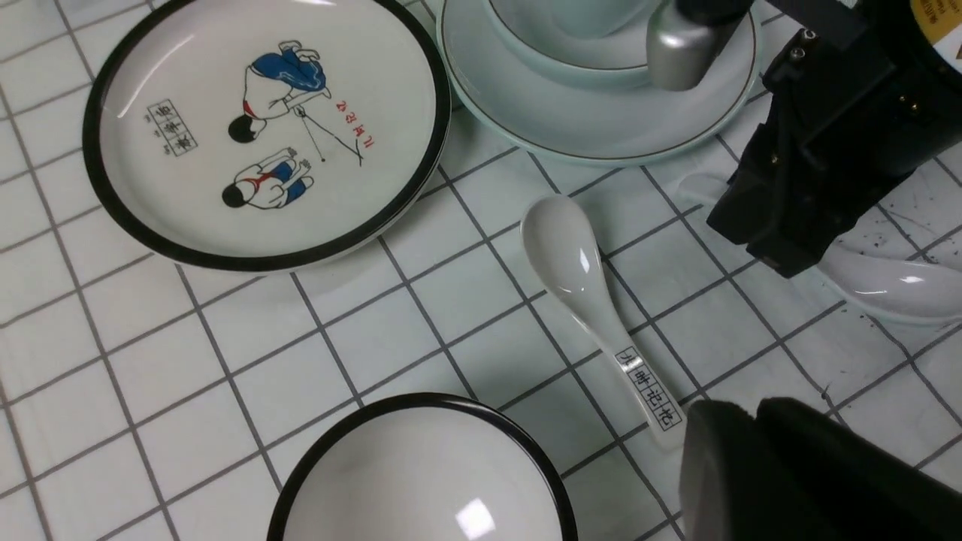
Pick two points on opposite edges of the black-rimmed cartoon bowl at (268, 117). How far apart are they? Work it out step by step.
Physical span: about 18.2 cm
Edges: (83, 136), (445, 136)
Apparent span = 445 - 83 = 362 px
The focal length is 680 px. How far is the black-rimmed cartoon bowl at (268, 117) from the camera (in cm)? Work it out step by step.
Distance from the camera = focal length * physical span / apparent span = 680 * 18.2 / 362 = 34.2 cm
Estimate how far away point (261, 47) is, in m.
0.386
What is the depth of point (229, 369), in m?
0.323
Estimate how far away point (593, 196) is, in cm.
36.1
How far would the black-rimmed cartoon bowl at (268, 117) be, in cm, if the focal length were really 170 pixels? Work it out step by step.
Distance from the camera = focal length * physical span / apparent span = 170 * 18.2 / 362 = 8.5 cm
